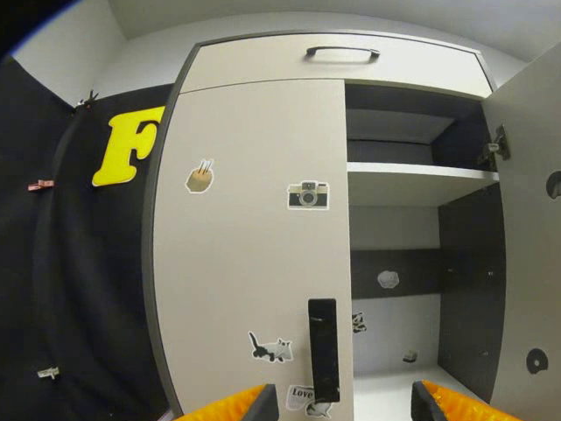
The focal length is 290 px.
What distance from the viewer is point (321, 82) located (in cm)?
38.8

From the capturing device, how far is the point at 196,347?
32.2cm

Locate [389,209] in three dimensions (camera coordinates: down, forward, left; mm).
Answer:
(-7, 630, -253)

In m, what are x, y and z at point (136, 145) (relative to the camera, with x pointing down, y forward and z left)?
(-0.259, 0.830, 0.489)

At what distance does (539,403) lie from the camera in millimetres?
150

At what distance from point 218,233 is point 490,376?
50.7cm

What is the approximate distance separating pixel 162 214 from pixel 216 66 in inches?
11.32

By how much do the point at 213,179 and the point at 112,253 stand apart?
0.621 m

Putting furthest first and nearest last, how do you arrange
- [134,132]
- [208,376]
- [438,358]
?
[134,132], [438,358], [208,376]

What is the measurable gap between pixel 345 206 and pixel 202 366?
0.303m

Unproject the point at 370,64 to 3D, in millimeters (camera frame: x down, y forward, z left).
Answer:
(-279, 391, -123)

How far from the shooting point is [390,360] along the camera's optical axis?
0.574 meters

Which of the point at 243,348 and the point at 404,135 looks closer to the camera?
the point at 243,348

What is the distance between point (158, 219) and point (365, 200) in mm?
412

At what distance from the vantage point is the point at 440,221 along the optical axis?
597mm

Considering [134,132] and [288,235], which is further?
[134,132]

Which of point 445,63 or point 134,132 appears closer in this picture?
point 445,63

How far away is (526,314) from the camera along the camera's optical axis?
24.0cm

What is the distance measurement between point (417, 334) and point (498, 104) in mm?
614

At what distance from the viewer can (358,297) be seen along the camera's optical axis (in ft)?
1.998

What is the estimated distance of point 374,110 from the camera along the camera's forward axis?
482 millimetres

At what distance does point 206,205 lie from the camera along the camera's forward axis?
1.174 ft

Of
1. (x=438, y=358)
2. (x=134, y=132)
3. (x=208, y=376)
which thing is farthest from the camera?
(x=134, y=132)
